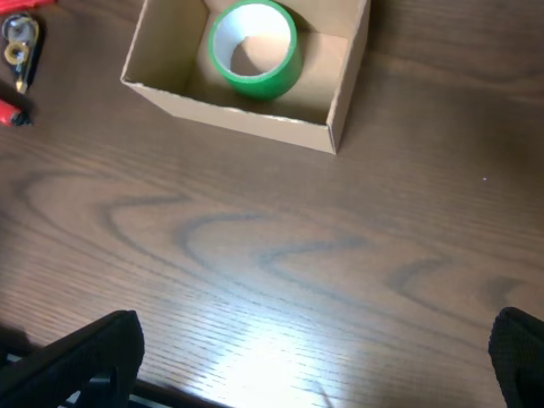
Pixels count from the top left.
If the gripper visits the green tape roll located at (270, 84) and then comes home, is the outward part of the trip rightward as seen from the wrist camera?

No.

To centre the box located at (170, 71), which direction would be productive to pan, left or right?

Left.

